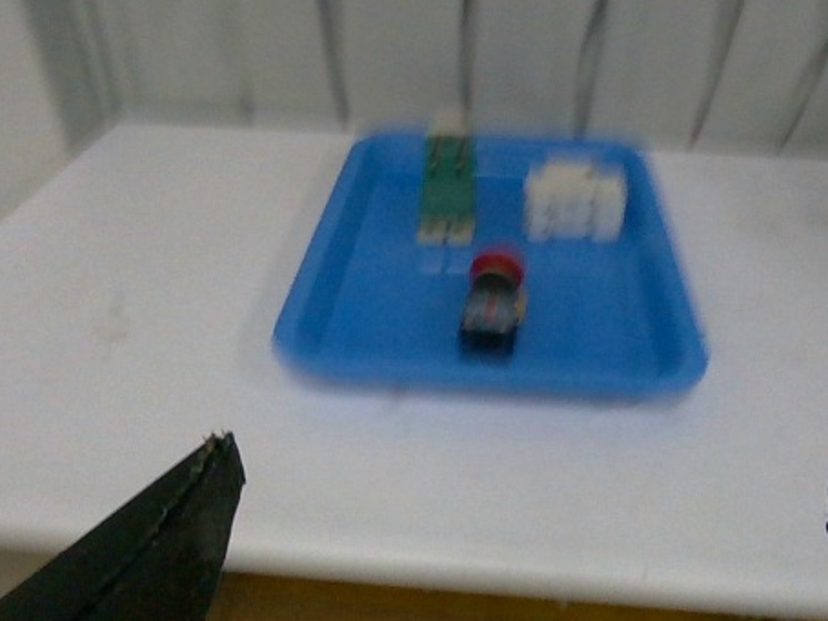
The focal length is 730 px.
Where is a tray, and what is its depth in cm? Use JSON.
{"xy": [352, 319], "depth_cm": 49.6}
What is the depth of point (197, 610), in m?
0.089
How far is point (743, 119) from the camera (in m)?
0.682
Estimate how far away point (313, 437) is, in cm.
41.6
